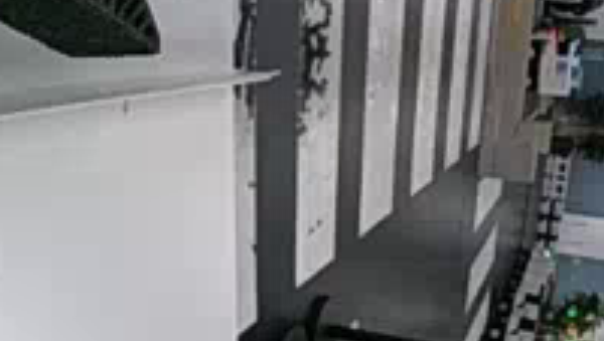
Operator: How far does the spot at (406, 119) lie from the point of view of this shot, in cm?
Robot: It's roughly 382 cm from the lens.
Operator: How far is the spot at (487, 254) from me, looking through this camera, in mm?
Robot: Its depth is about 8068 mm.
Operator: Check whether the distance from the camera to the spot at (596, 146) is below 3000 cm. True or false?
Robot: True
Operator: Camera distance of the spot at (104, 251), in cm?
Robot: Around 47 cm.
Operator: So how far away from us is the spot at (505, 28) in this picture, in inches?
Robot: The camera is 259 in from the spot at (505, 28).
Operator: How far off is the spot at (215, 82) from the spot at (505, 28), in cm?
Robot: Somewhere around 657 cm.
